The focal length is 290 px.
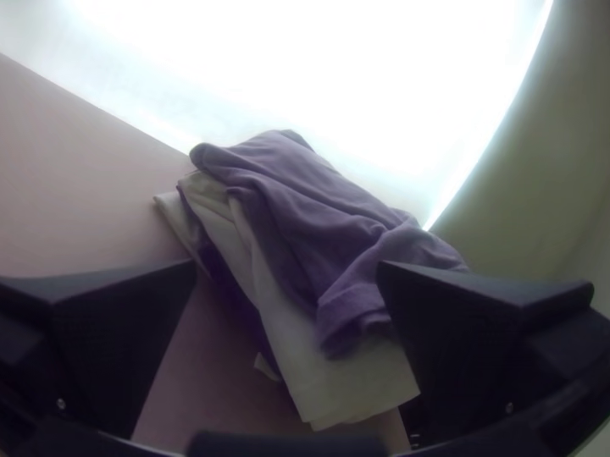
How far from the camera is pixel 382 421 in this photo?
0.248m

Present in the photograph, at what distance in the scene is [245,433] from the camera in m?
0.174

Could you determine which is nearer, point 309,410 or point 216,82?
point 309,410

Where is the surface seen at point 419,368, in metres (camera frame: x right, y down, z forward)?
(0.036, 0.044, 0.078)

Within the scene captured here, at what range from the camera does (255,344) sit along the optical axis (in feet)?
0.842

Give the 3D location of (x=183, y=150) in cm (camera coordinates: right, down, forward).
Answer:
(-28.7, -18.1, 62.7)

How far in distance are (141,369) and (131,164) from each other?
0.390 meters

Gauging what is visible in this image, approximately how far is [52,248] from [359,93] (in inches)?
25.74

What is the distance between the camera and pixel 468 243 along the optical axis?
85.6cm

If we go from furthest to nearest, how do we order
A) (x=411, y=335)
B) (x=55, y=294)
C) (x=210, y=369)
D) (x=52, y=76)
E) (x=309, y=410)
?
(x=52, y=76) > (x=210, y=369) > (x=309, y=410) > (x=411, y=335) > (x=55, y=294)

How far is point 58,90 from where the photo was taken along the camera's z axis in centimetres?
37.8

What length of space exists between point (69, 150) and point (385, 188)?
2.291 feet

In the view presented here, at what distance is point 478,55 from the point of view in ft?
1.907

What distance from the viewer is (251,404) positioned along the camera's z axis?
0.656 feet

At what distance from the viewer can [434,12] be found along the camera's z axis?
0.525 m

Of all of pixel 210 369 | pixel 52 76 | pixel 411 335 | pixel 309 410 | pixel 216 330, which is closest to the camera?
pixel 411 335

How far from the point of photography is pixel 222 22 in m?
0.507

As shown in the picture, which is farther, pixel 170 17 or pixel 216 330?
pixel 170 17

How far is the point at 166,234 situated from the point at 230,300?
0.115 metres

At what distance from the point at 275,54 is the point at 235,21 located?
124 millimetres

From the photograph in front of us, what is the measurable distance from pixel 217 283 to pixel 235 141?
0.450 metres

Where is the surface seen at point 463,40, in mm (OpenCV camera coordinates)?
(429, -476, 561)

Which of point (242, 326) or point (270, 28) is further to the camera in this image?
point (270, 28)
